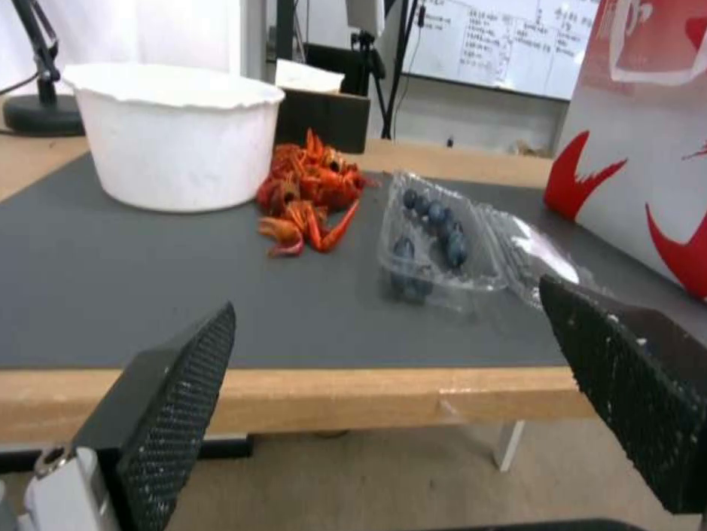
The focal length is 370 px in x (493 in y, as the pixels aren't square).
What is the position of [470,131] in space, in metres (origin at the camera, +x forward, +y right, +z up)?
(2.830, 0.905, 0.779)

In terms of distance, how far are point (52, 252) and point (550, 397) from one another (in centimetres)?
40.0

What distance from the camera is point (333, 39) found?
2321 mm

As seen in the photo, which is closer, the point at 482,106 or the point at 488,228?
the point at 488,228

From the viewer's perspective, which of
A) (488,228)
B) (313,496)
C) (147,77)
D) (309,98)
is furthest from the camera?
(313,496)

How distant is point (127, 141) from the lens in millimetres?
357

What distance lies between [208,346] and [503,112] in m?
3.098

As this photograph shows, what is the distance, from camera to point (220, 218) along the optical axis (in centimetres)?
39.6

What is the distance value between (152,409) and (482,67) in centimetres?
284.1

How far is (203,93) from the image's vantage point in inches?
21.87

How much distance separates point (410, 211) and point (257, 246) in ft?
0.615

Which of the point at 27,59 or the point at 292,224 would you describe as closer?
the point at 292,224

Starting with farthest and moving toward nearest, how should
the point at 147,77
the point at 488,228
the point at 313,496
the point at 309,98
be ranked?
the point at 313,496 → the point at 309,98 → the point at 147,77 → the point at 488,228

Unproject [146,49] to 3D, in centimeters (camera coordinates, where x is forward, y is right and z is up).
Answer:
(74.3, -42.2, 33.0)

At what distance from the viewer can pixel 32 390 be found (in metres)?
0.200

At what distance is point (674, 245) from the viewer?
0.398 m

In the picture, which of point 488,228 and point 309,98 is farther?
point 309,98

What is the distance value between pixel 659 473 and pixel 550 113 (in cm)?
326.9

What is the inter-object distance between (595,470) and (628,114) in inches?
46.73

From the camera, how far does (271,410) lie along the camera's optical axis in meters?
0.224

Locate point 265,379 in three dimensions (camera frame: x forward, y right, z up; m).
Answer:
(0.229, -0.055, -0.053)

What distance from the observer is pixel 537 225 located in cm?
50.8

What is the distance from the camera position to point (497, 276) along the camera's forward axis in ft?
1.037
